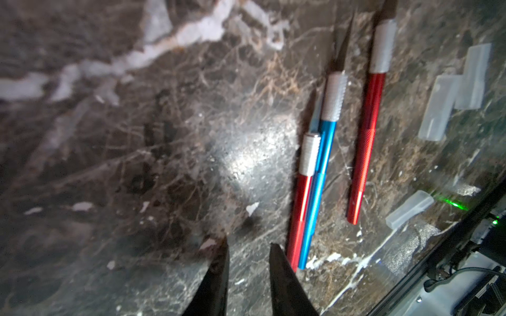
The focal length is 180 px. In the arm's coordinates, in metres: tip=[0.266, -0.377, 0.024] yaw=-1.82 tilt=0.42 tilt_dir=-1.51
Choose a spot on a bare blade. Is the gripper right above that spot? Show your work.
Bare blade: pixel (389, 10)
Going straight down, the gripper lands at: (243, 243)
Gap right in the image ≈ 0.071 m
Gap up in the image ≈ 0.111 m
Image right, in the arm's axes = (cos(yaw), sin(yaw)) = (cos(-1.82), sin(-1.82)) = (-0.247, -0.969)
Image up, in the arm's axes = (-sin(yaw), cos(yaw)) = (0.969, -0.247)
Move = gap right × image right + gap up × image up = 0.071 × (-0.247, -0.969) + 0.111 × (0.969, -0.247) = (0.090, -0.096) m
Goal = tip + move = (0.266, -0.377) + (0.090, -0.096) = (0.356, -0.473) m
Distance to move = √(0.090² + (-0.096)²) = 0.132 m
Lined up (within 0.02 m)? 0.132 ≥ 0.02, so no
